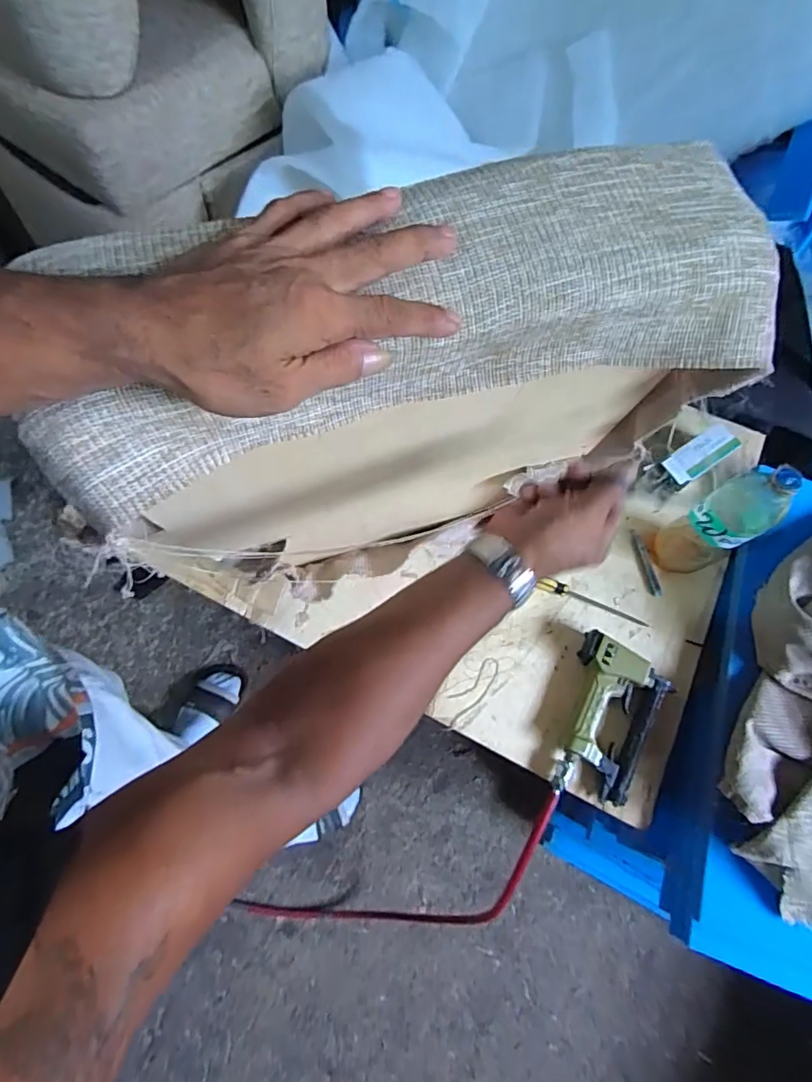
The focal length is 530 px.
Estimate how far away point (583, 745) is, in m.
0.727
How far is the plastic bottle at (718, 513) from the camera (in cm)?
72.3
